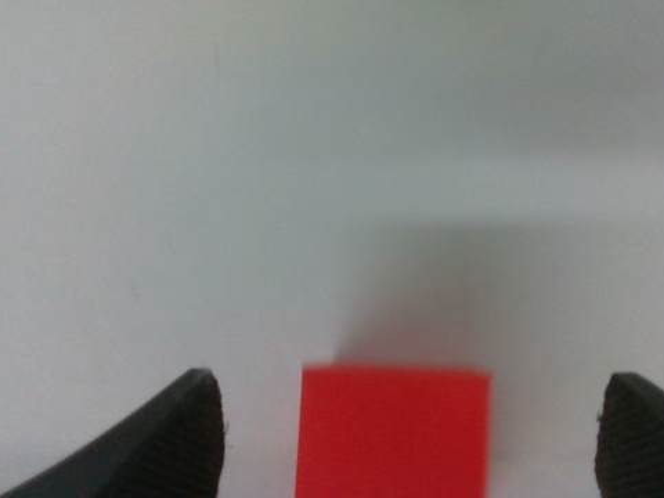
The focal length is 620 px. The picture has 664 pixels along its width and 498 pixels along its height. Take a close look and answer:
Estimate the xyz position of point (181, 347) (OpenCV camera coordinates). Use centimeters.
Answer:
(-5.1, 3.4, 21.5)

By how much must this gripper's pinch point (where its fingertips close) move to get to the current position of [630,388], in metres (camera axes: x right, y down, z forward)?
(0.038, -0.009, -0.013)

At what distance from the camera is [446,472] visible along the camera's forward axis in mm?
165

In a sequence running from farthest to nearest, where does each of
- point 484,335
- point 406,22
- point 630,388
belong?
point 406,22 > point 484,335 > point 630,388

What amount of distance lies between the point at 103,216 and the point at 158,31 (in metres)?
0.071

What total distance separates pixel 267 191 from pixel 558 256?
10.2 cm

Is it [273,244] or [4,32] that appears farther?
[4,32]

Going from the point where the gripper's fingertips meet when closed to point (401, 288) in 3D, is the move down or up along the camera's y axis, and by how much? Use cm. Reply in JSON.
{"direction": "up", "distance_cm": 1.9}

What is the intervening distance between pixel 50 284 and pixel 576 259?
0.180 m

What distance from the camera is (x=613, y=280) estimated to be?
20.2 cm

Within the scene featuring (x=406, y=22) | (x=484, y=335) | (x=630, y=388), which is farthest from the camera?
(x=406, y=22)

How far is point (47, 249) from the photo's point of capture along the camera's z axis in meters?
0.227

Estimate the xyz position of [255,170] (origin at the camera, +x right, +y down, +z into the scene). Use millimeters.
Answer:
(-27, -28, 223)

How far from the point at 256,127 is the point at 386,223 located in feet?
0.191

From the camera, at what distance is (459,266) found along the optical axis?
8.20 inches

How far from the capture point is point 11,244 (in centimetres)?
22.9

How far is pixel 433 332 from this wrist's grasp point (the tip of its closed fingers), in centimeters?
9.0

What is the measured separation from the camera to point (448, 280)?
0.682ft

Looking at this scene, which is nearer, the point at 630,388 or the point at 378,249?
the point at 630,388

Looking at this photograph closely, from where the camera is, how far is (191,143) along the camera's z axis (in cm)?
22.7

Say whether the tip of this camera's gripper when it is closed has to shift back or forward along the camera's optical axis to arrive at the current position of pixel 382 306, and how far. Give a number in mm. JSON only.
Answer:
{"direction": "forward", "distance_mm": 91}

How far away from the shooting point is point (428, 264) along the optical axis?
0.210m

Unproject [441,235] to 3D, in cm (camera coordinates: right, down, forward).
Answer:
(3.7, -0.4, 21.1)

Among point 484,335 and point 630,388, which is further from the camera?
point 484,335

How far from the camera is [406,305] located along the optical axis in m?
0.208

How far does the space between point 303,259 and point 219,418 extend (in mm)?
99

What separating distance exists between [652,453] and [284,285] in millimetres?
138
